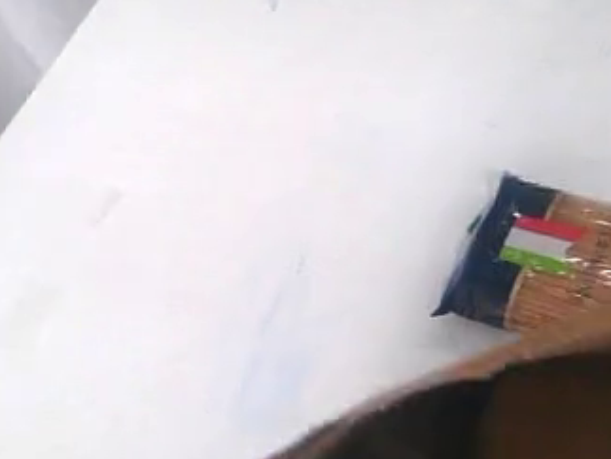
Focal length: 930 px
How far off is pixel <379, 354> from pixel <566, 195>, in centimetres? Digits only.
12.6
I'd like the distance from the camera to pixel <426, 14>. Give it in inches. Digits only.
24.7
